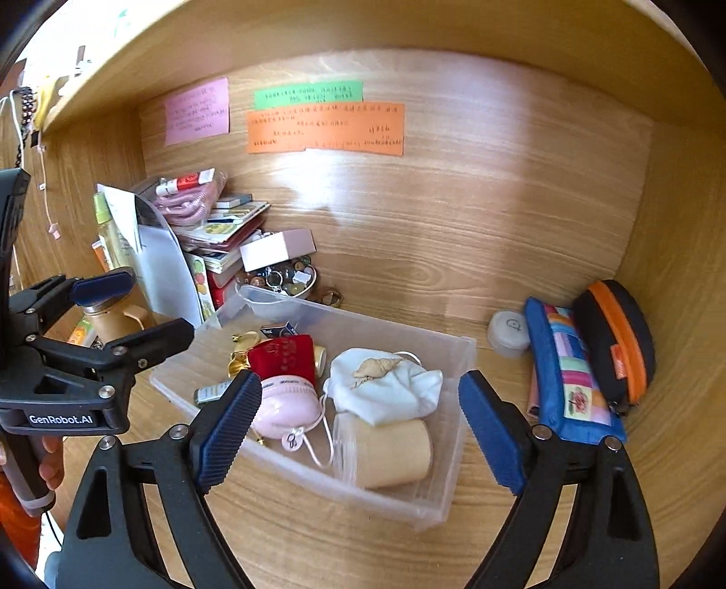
### Does the spot at (271,516) lie beyond 0.3m of the camera? Return JSON.
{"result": false}

### Which one is farther, camera-wise: the spot at (125,359) or the spot at (290,293)? Return JSON.
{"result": "spot at (290,293)"}

### I want to know how far the spot at (575,194) is from the camera. (in meters) Return JSON.
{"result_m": 0.239}

### The spot at (330,237) closer than the spot at (379,159)? Return JSON.
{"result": false}

### Tell me how far into the scene the spot at (178,170) sits, measured from the camera. (in meters) Return JSON.
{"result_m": 0.363}

